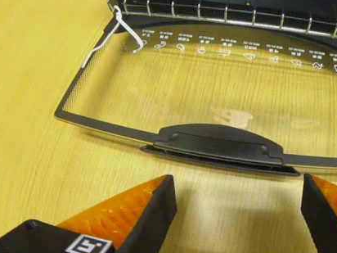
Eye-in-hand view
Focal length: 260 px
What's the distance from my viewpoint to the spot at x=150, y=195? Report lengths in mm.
I'd estimate 136 mm.
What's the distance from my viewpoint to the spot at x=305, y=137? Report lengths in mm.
I'd estimate 197 mm.
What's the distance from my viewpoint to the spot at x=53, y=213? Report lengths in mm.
I'd estimate 211 mm.
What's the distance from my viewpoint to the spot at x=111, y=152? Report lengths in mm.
I'd estimate 230 mm.
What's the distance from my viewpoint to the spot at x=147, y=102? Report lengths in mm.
I'd estimate 247 mm.
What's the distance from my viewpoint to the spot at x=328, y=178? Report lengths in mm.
I'd estimate 177 mm.
